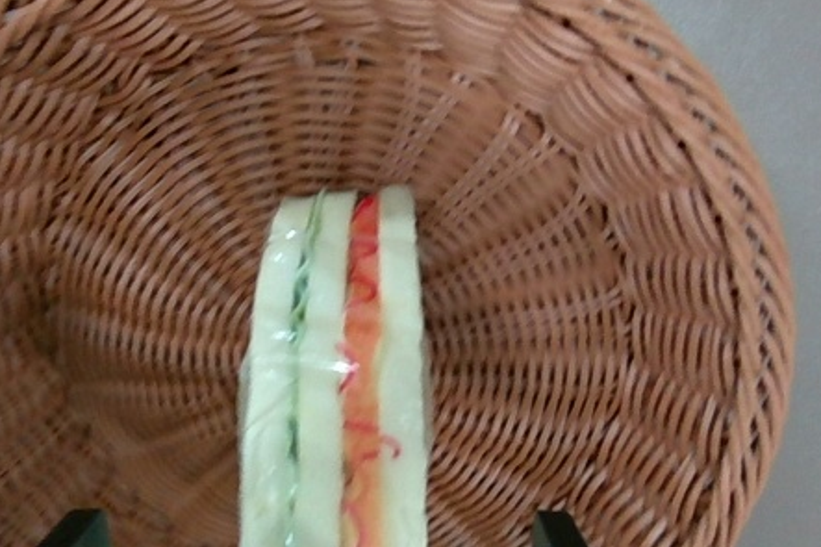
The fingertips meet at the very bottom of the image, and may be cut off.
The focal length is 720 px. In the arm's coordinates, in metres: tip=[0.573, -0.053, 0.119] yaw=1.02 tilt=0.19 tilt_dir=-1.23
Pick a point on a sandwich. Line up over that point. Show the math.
Sandwich: pixel (334, 451)
Going straight down, the gripper lands at: (341, 469)
Error right in the image ~ -0.003 m
Error up in the image ~ 0.003 m
Image right, in the arm's axes = (cos(yaw), sin(yaw)) = (cos(1.02), sin(1.02)) = (0.523, 0.852)
Image up, in the arm's axes = (-sin(yaw), cos(yaw)) = (-0.852, 0.523)
Move = error right * image right + error up * image up = -0.003 * (0.523, 0.852) + 0.003 * (-0.852, 0.523) = (-0.004, -0.001) m
Target = tip + move = (0.573, -0.053) + (-0.004, -0.001) = (0.569, -0.054) m
Distance to move = sqrt((-0.004)**2 + (-0.001)**2) = 0.004 m
Lined up before the move (within 0.02 m)? 0.004 < 0.02, so yes
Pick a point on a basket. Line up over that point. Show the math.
Basket: pixel (597, 208)
Going straight down, the gripper lands at: (341, 469)
Error right in the image ~ 0.074 m
Error up in the image ~ 0.051 m
Image right, in the arm's axes = (cos(yaw), sin(yaw)) = (cos(1.02), sin(1.02)) = (0.523, 0.852)
Image up, in the arm's axes = (-sin(yaw), cos(yaw)) = (-0.852, 0.523)
Move = error right * image right + error up * image up = 0.074 * (0.523, 0.852) + 0.051 * (-0.852, 0.523) = (-0.005, 0.090) m
Target = tip + move = (0.573, -0.053) + (-0.005, 0.090) = (0.568, 0.037) m
Distance to move = sqrt((-0.005)**2 + 0.090**2) = 0.090 m
Lined up before the move (within 0.02 m)? 0.090 >= 0.02, so no
